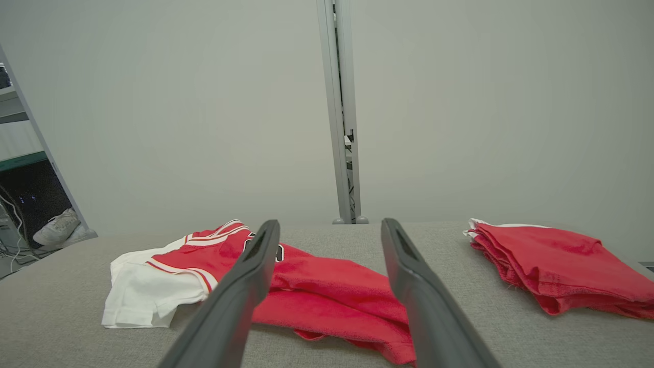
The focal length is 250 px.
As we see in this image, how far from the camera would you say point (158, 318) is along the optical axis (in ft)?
0.890

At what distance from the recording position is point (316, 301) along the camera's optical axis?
25.1 cm

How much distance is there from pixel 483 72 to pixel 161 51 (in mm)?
821

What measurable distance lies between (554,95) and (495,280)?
56.8cm

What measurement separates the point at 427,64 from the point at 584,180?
0.520 meters

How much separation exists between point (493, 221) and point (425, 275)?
791mm

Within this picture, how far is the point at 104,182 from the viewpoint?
846 millimetres

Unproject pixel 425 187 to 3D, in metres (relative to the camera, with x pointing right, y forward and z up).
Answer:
(0.280, 0.716, 0.049)

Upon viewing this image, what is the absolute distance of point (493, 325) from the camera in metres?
0.236

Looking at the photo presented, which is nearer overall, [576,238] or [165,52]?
[576,238]

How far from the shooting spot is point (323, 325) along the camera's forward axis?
0.737ft

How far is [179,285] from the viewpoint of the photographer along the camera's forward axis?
0.961 ft

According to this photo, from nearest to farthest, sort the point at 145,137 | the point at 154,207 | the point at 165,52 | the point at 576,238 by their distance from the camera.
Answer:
the point at 576,238 < the point at 165,52 < the point at 145,137 < the point at 154,207

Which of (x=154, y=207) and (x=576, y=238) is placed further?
(x=154, y=207)

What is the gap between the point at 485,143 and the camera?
64.6cm

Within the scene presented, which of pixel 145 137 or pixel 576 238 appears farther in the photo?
pixel 145 137

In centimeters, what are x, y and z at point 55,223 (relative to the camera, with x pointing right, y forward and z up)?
(-142.9, 126.0, -10.1)

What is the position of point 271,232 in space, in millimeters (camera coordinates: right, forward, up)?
(-21, 96, -11)

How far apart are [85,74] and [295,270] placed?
0.917 meters

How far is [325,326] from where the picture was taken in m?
0.223

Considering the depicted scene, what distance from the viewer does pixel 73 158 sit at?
823 mm

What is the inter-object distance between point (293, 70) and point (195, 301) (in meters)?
0.579

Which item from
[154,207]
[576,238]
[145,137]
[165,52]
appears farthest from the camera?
[154,207]
